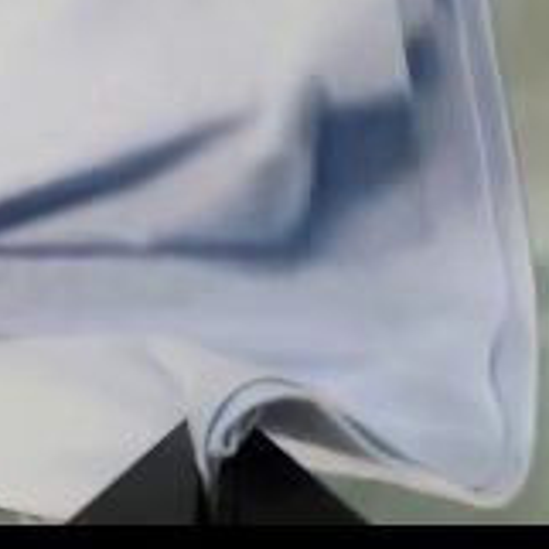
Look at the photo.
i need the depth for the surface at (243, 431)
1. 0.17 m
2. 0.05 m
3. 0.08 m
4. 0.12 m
1.
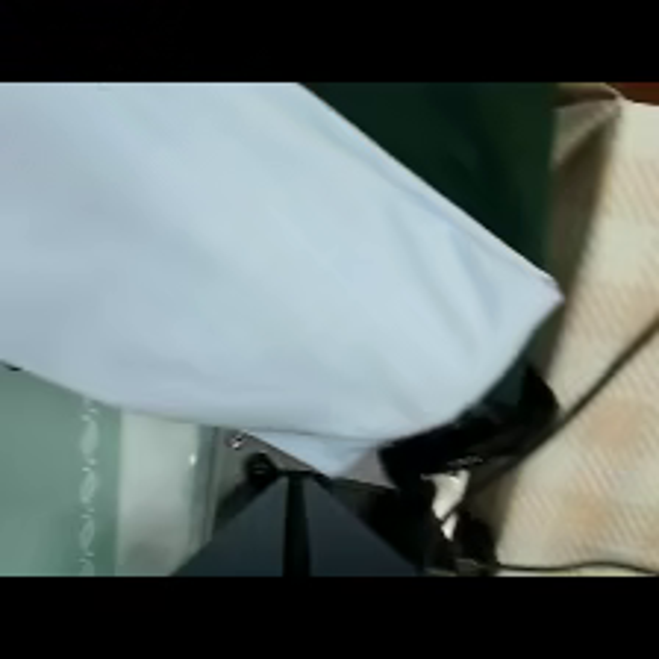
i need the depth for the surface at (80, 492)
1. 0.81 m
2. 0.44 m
2.
